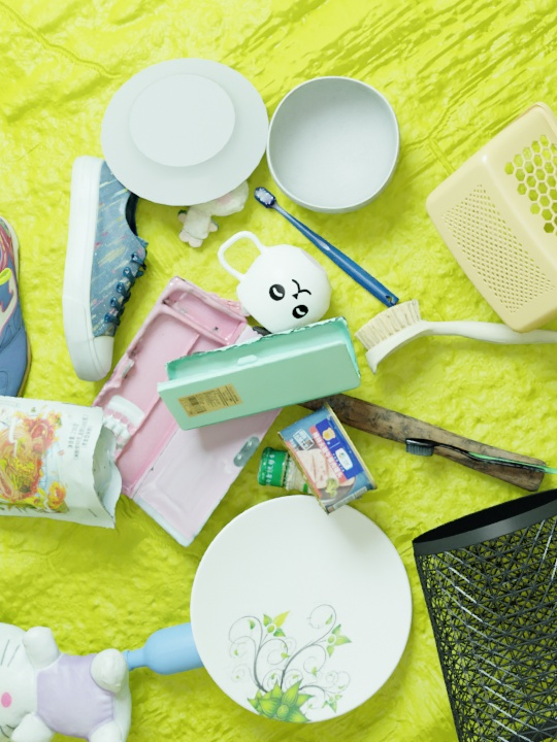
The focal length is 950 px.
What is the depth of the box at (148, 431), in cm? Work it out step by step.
Edges: (242, 312), (126, 496)
True size ≈ 22.6 cm
Size in pixels = √((242 − 126)² + (496 − 312)²) = 218 px
Distance = focal length × true size ÷ size in pixels = 950 × 22.6 ÷ 218 = 98.5 cm
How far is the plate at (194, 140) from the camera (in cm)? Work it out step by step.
Edges: (100, 129), (269, 129)
True size ≈ 17.1 cm
Size in pixels = 269 − 100 = 169 px
Distance = focal length × true size ÷ size in pixels = 950 × 17.1 ÷ 169 = 96.1 cm
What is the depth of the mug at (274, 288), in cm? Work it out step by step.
Edges: (244, 230), (294, 328)
True size ≈ 11.0 cm
Size in pixels = √((294 − 244)² + (328 − 230)²) = 110 px
Distance = focal length × true size ÷ size in pixels = 950 × 11.0 ÷ 110 = 95.0 cm
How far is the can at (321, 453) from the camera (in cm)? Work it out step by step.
Edges: (302, 418), (350, 501)
True size ≈ 9.6 cm
Size in pixels = √((350 − 302)² + (501 − 418)²) = 96 px
Distance = focal length × true size ÷ size in pixels = 950 × 9.6 ÷ 96 = 95.0 cm
